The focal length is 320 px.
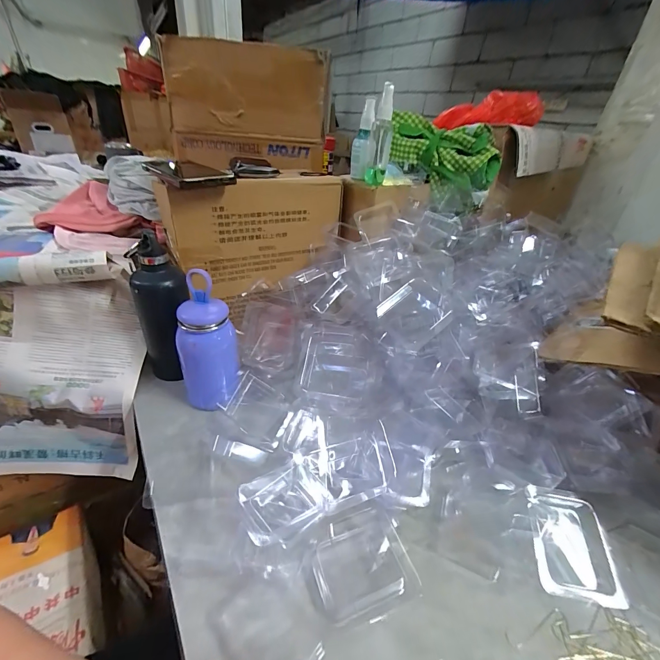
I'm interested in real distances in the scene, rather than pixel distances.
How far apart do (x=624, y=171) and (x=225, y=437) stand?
1019mm

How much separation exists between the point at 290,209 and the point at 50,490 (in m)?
0.677

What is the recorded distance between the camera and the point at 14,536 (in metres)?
0.545

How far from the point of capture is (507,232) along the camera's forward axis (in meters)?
0.578

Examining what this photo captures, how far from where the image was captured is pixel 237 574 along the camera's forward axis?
0.979ft

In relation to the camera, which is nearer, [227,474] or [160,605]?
[227,474]

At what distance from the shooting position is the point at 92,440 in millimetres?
490

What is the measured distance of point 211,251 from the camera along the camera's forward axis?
50.9 centimetres

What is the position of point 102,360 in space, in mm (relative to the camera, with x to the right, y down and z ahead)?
(-341, 45, 484)

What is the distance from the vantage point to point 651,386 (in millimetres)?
445

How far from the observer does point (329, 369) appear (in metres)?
0.441

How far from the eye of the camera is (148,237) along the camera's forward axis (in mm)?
419

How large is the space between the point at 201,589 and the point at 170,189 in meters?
0.468

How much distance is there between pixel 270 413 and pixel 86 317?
0.308 metres

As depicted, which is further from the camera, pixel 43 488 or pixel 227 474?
pixel 43 488

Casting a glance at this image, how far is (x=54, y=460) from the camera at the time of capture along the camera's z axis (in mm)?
494

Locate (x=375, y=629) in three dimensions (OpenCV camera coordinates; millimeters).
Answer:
(38, 252, 272)

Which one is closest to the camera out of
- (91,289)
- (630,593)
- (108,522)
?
(630,593)

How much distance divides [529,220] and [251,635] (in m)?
0.698

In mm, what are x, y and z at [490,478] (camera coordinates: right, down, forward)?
(187, 173, 378)

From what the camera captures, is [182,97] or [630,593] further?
[182,97]

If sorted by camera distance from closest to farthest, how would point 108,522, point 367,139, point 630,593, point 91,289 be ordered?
point 630,593, point 91,289, point 367,139, point 108,522

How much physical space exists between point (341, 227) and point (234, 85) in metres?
0.454
